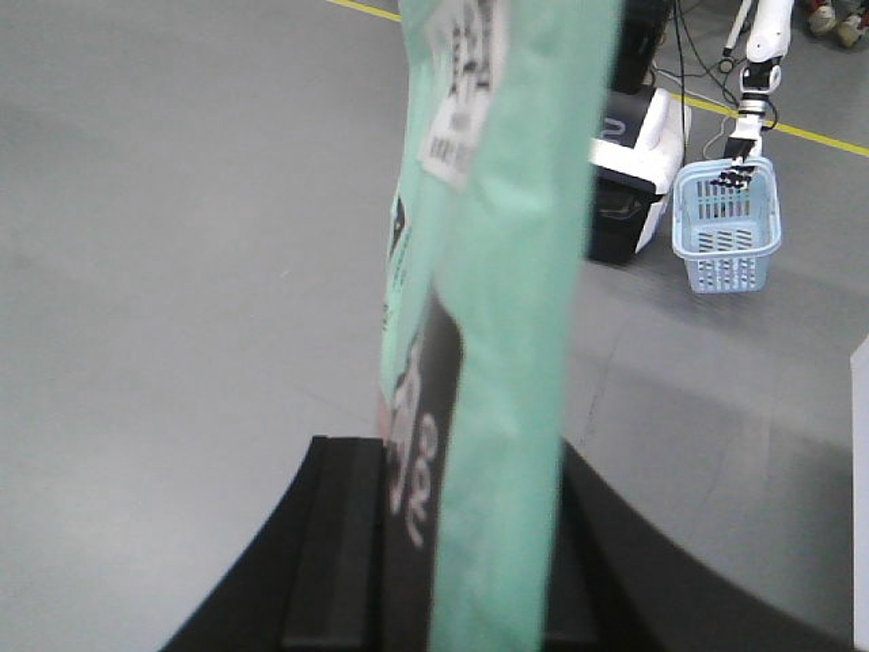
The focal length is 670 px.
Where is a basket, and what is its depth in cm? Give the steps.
Pixel: (725, 227)
Endpoints: (720, 159), (730, 290)
Apparent span = √((730 - 720)² + (290 - 159)²) = 131 px
True span ≈ 31.6 cm
Distance from the camera = focal length × true span / apparent span = 670 × 31.6 / 131 = 161.6 cm
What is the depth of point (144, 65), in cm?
240.8
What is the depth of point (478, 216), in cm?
8.0
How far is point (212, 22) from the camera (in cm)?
270.6
